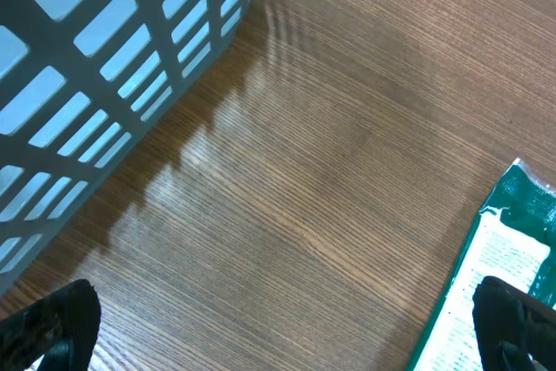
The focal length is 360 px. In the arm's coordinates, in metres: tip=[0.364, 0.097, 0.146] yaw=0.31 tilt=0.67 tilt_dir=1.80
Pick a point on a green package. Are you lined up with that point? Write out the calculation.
Green package: pixel (541, 244)
Going straight down, the gripper lands at: (270, 268)
Error right in the image ≈ 0.195 m
Error up in the image ≈ 0.018 m
Image right, in the arm's axes = (cos(yaw), sin(yaw)) = (cos(0.31), sin(0.31)) = (0.952, 0.305)
Image up, in the arm's axes = (-sin(yaw), cos(yaw)) = (-0.305, 0.952)
Move = error right · image right + error up · image up = 0.195 · (0.952, 0.305) + 0.018 · (-0.305, 0.952) = (0.180, 0.077) m
Target = tip + move = (0.364, 0.097) + (0.180, 0.077) = (0.544, 0.174) m
Length of the move = √(0.180² + 0.077²) = 0.196 m
Lined up (within 0.02 m)? 0.196 ≥ 0.02, so no
